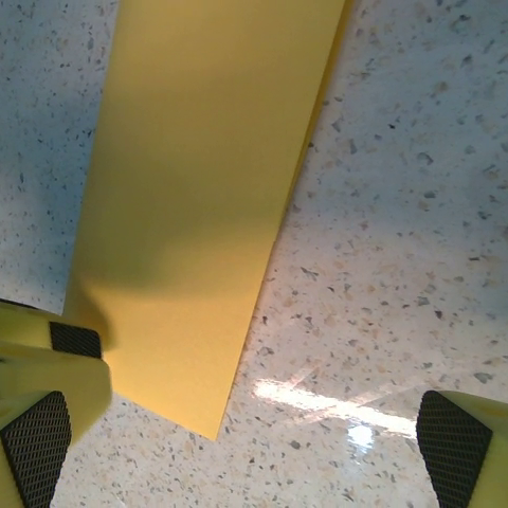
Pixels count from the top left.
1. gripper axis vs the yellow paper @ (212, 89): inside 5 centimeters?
No
